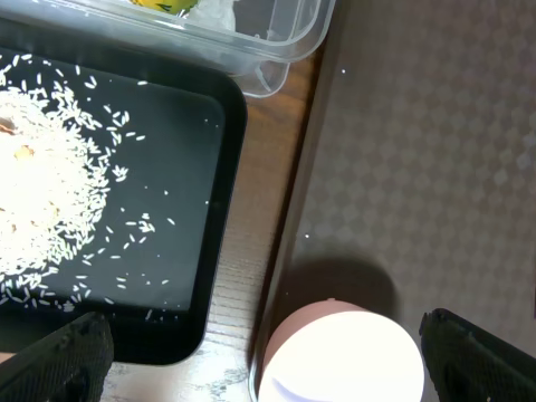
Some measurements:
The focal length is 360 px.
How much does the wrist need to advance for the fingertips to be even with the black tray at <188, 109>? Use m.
~0.180 m
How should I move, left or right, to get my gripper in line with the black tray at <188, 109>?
left
